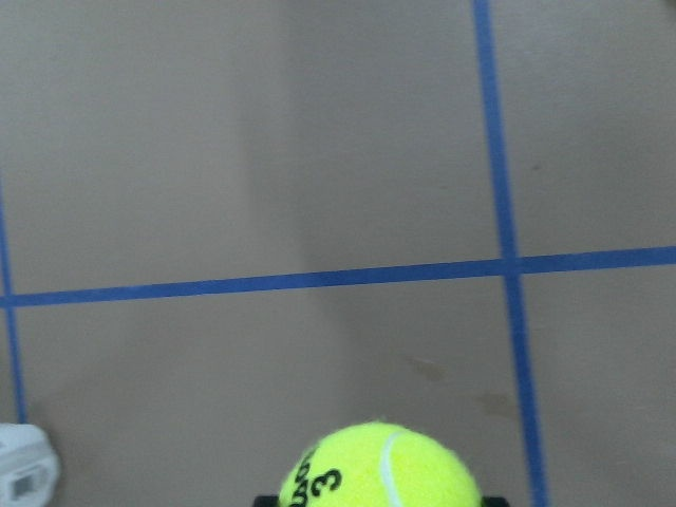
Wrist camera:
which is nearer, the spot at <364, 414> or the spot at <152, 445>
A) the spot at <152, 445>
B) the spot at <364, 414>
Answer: B
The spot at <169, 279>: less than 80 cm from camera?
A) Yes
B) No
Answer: A
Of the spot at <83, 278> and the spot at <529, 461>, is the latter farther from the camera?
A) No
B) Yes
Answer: A
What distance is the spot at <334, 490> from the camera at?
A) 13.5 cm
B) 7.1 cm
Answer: A
